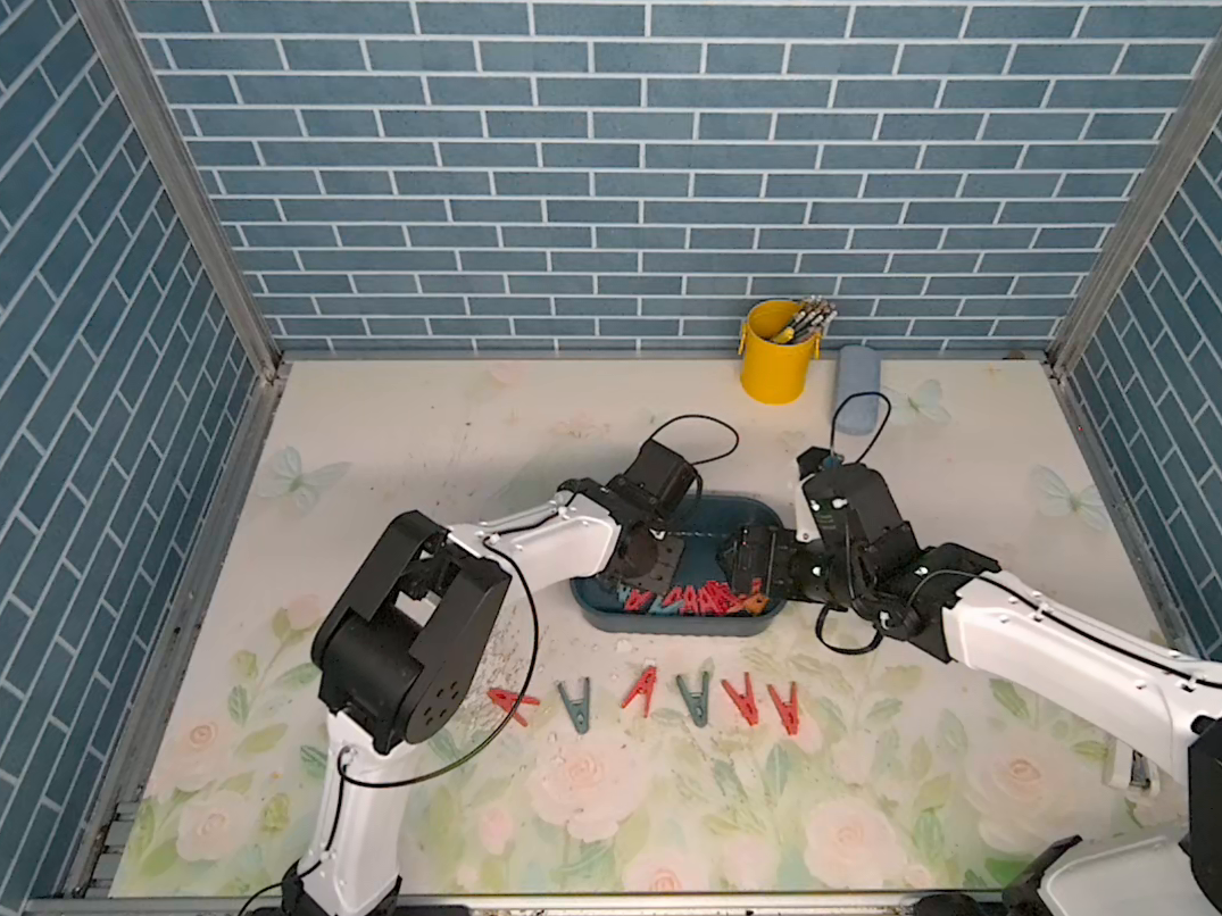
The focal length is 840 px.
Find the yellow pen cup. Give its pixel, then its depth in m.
(775, 368), 1.148 m
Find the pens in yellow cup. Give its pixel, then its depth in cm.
(808, 323), 105.4 cm
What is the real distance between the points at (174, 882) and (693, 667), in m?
0.546
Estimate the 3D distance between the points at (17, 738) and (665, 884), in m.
0.608
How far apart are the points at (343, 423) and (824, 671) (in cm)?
71.0
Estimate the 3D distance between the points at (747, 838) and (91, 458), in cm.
76.7
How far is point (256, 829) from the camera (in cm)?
82.3
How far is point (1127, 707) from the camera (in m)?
0.494
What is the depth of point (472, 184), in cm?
105.0
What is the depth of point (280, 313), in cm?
121.4
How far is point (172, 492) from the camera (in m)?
1.028
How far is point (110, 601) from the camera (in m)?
0.898
